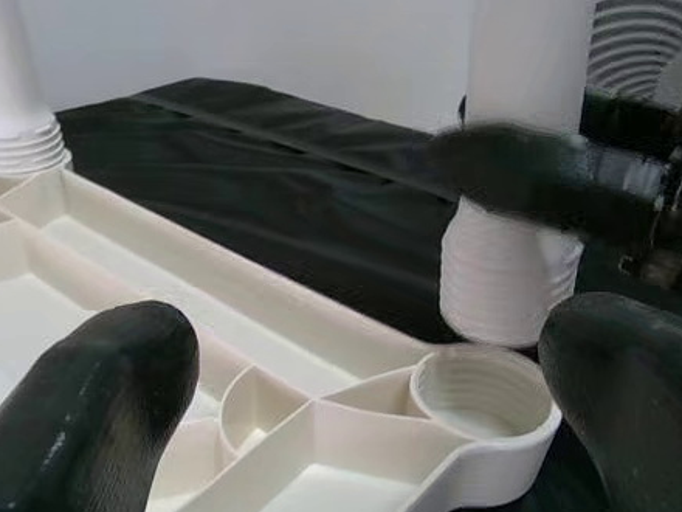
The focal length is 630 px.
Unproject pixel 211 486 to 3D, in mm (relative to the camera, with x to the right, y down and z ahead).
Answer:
(-38, 67, 179)

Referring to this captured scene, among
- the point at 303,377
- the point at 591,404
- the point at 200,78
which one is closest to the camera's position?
the point at 591,404

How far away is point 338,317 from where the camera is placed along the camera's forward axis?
0.838 feet

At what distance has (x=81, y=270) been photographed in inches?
11.71

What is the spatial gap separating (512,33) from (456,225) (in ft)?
0.218

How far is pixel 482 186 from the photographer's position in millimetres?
183

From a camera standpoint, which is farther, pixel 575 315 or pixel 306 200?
pixel 306 200

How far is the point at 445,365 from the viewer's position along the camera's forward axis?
0.745ft

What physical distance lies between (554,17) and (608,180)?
0.152 feet

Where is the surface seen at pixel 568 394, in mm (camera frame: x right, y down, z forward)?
(34, 21, 95)

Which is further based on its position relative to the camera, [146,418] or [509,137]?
[509,137]

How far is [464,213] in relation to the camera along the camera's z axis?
214 millimetres

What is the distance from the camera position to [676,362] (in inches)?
2.87

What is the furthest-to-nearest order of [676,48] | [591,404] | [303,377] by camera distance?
[676,48] > [303,377] > [591,404]

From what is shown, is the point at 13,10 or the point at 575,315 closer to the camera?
the point at 575,315

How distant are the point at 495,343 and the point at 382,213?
0.626 ft

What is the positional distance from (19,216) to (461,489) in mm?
267

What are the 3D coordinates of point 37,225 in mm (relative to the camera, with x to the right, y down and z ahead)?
(-168, -17, 345)

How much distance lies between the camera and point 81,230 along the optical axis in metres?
0.355

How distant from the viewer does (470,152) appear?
181 millimetres

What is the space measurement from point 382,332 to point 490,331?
42mm

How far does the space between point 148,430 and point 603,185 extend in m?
0.133

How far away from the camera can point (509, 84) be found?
183 millimetres
